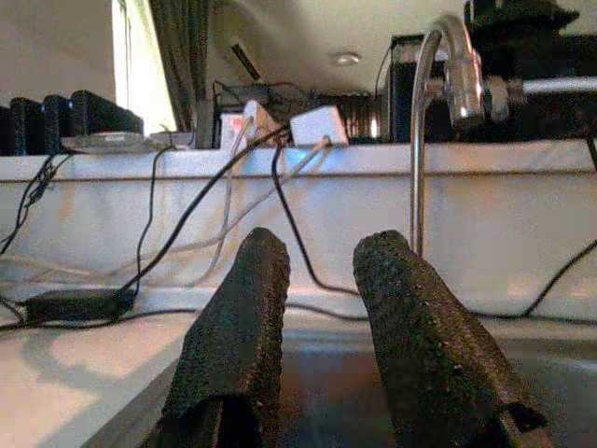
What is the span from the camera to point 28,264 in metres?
0.59

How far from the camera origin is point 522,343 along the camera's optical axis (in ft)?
1.40

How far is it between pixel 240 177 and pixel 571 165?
42.4 centimetres

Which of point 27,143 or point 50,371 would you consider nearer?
point 50,371

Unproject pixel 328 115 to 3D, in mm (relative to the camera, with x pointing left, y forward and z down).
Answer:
(-37, 469, -129)

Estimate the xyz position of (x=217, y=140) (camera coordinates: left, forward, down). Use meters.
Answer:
(0.129, 0.586, -0.121)

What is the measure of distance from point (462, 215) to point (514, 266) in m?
0.10

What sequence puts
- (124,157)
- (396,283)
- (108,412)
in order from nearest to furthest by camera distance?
(396,283) < (108,412) < (124,157)

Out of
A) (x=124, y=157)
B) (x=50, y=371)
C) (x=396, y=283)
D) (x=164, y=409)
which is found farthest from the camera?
(x=124, y=157)

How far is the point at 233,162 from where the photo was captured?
49.0cm

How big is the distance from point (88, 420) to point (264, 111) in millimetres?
427

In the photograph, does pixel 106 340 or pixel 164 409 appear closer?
pixel 164 409

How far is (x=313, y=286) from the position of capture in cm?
53.0

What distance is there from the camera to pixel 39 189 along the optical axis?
51.2 cm

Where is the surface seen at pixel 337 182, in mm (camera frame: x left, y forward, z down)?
(-53, 517, -48)

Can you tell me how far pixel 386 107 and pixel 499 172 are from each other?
20.0 centimetres

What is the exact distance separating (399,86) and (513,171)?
206 millimetres

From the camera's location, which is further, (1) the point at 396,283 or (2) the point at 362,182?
(2) the point at 362,182

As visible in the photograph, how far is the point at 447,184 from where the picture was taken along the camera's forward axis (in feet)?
1.66

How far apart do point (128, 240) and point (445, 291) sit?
576mm

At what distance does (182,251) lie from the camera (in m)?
0.55

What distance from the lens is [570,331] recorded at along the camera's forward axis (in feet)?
1.49

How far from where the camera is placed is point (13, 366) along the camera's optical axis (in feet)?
1.26
